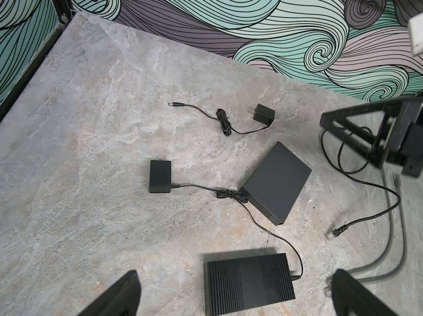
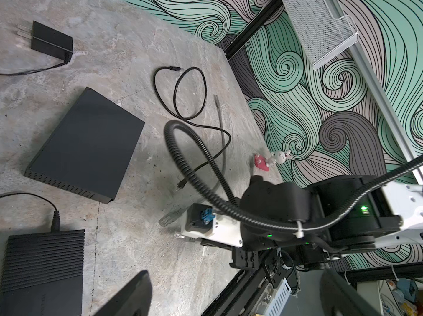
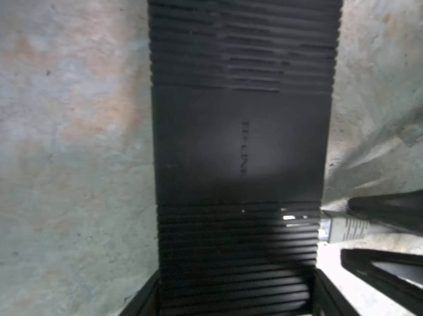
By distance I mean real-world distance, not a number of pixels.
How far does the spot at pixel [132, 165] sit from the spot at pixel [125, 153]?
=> 0.2 in.
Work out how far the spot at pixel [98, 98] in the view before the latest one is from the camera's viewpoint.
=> 14.5 in.
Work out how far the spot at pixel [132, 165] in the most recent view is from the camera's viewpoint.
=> 3.8 in.
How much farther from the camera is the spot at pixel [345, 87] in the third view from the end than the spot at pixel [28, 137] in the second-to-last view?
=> 15.6 in.
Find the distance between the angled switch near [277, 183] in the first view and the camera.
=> 15.7 in.
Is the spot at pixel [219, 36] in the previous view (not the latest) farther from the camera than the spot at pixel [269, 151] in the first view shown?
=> Yes.
